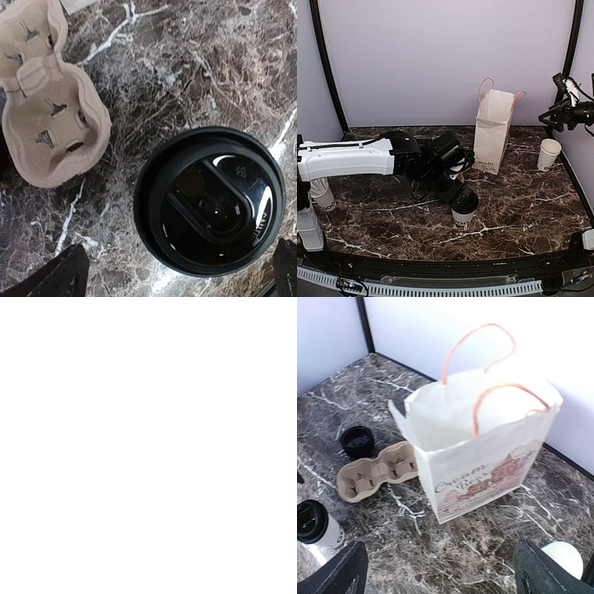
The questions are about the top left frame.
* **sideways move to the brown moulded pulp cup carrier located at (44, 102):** Left by 13.7 cm.
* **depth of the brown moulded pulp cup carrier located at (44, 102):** 20.6 cm.
